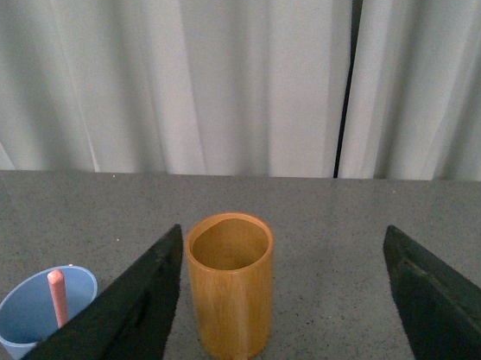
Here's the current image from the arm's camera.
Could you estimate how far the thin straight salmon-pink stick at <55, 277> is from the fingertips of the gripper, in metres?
0.164 m.
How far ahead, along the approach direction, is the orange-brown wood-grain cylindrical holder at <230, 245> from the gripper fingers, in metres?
0.191 m.
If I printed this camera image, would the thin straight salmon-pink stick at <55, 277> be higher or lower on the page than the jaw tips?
Lower.
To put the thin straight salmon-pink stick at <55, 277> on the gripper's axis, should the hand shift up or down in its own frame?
Down.
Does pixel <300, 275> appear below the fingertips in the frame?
Yes.
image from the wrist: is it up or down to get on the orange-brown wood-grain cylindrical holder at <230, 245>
Down.
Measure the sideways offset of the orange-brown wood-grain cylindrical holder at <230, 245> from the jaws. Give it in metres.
Left: 0.029 m.
